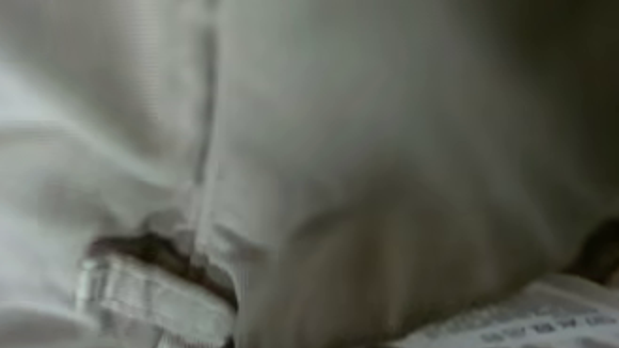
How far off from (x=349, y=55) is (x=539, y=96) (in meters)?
0.035

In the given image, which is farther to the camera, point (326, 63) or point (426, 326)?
point (426, 326)

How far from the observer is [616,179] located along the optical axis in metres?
0.115

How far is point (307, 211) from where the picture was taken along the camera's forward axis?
0.446 ft

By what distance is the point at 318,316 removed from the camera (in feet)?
0.460

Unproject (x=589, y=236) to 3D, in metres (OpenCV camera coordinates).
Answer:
(0.054, 0.012, 0.123)

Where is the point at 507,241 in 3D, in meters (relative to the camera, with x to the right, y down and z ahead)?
(0.041, 0.014, 0.130)

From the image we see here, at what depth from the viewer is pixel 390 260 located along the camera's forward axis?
137 millimetres

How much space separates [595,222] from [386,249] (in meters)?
0.042

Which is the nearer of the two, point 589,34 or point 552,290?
point 589,34

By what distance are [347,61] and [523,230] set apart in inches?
1.98

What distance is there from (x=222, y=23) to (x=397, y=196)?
5.1 cm

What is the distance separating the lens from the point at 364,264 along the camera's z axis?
13.7 centimetres

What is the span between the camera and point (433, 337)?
0.146 metres

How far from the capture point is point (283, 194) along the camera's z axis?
0.449 ft

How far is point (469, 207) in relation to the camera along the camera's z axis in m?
0.129

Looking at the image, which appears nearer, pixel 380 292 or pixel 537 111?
pixel 537 111

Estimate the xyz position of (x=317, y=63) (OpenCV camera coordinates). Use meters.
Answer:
(0.001, -0.021, 0.118)

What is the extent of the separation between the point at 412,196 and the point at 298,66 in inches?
1.44

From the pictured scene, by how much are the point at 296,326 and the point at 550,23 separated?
83 mm

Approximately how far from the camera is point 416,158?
126 millimetres
